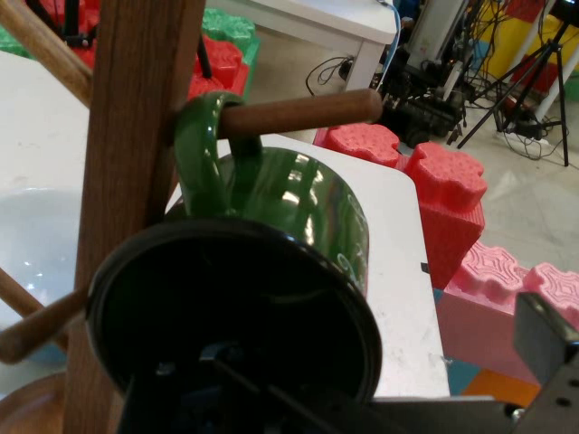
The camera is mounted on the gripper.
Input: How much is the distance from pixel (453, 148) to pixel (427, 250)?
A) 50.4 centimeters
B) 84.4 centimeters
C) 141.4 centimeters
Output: C
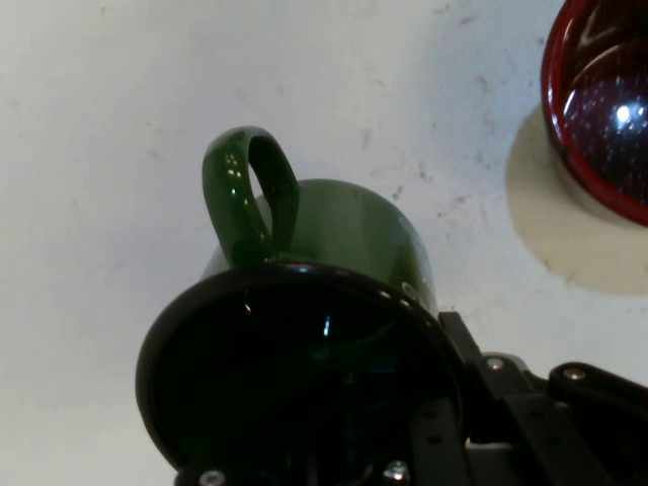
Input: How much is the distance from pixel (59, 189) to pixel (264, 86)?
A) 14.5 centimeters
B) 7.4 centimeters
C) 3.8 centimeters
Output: A
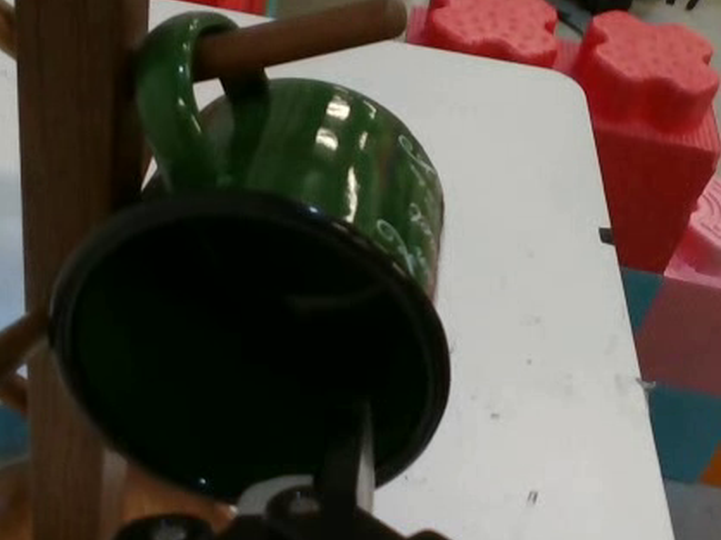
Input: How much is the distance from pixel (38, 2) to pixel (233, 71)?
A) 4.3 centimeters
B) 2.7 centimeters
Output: A
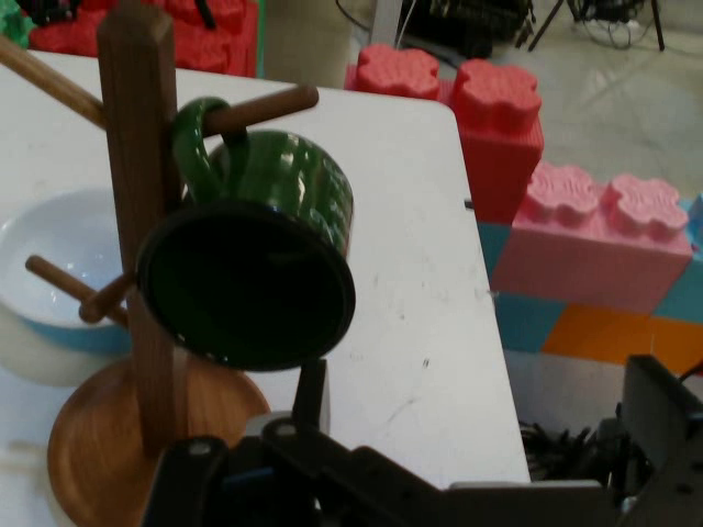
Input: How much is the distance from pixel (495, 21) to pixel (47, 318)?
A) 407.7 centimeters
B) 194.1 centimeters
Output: B
